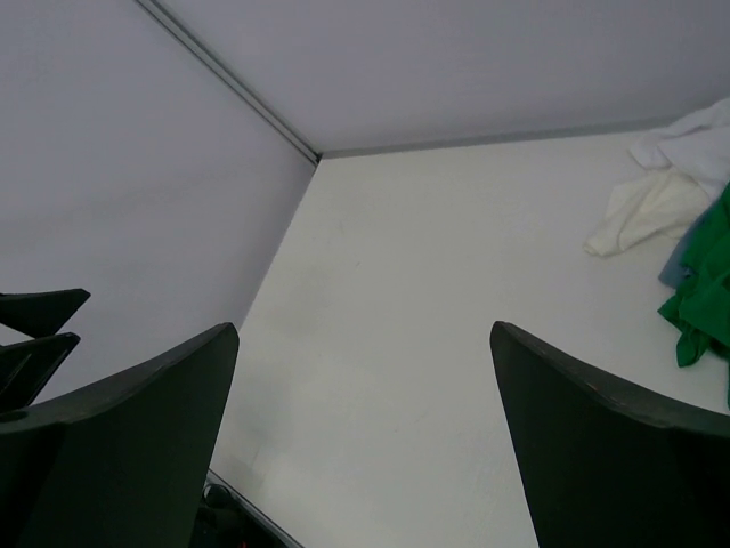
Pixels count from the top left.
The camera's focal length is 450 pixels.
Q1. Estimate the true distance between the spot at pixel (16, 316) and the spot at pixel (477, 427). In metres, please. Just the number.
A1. 0.539

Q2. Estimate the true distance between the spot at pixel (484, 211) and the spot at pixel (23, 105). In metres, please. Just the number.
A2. 0.744

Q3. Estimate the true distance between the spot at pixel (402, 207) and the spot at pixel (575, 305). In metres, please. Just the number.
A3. 0.373

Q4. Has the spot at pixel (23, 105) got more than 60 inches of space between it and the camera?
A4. no

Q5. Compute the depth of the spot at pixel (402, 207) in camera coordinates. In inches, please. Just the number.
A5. 32.6

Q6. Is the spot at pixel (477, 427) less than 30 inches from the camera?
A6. yes

